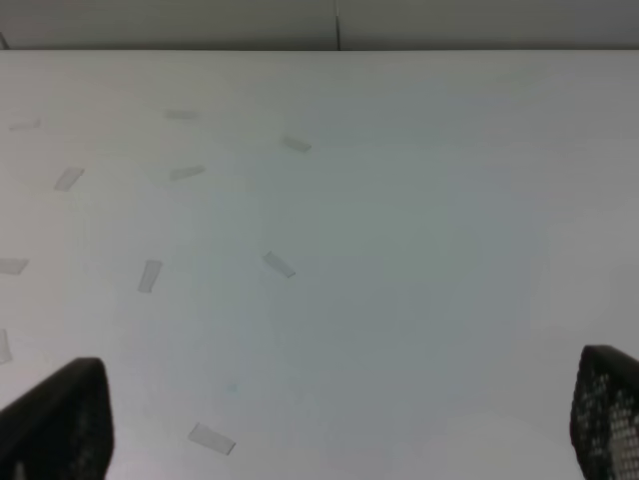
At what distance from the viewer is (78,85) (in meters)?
0.63

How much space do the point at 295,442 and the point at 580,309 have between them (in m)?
0.21

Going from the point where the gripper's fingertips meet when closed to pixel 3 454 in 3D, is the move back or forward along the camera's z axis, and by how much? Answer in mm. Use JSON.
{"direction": "back", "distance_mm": 31}

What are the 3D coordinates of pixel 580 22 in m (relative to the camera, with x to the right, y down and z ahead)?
(0.252, -0.212, 0.598)

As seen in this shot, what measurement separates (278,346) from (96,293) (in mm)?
147

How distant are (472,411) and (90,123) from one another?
436 mm

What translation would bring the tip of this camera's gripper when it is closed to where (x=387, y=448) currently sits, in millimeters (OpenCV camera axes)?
(38, 96, 251)

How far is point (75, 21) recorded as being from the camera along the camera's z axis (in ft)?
2.17

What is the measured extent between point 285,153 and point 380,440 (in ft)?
0.90

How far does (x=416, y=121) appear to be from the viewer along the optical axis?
56.4 cm

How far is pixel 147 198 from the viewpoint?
0.52 metres

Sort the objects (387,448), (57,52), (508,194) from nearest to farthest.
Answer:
(387,448)
(508,194)
(57,52)

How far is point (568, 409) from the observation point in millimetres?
379

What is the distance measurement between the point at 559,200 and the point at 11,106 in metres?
0.53

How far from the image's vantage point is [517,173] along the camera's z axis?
1.684 feet

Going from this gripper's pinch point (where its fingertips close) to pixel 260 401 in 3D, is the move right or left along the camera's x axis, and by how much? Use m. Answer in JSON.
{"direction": "left", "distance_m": 0.042}

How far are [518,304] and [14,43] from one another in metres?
0.61

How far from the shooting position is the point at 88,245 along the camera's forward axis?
0.49 meters

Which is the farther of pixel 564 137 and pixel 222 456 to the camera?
pixel 564 137

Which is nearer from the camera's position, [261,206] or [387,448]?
[387,448]

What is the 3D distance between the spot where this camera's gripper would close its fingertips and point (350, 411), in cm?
27.8

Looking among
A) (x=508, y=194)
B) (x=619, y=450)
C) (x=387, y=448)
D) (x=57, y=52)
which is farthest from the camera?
(x=57, y=52)

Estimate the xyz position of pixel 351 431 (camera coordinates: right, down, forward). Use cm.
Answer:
(1.9, 11.8, 37.8)

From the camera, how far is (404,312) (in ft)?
1.41

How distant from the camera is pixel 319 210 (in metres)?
0.50

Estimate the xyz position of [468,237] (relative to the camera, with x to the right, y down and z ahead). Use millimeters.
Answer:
(114, -3, 472)

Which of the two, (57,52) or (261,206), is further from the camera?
(57,52)
